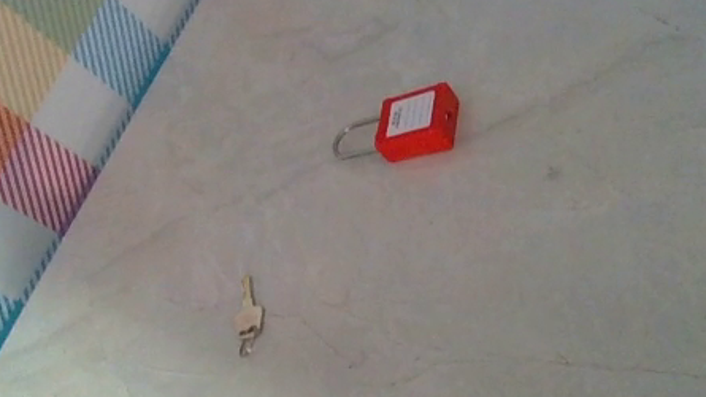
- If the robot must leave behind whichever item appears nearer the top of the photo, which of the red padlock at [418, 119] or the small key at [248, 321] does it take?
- The small key
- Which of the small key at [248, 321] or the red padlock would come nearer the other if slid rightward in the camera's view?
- The small key
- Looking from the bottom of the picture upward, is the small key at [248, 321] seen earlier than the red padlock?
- Yes
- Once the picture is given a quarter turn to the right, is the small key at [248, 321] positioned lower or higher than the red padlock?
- Higher
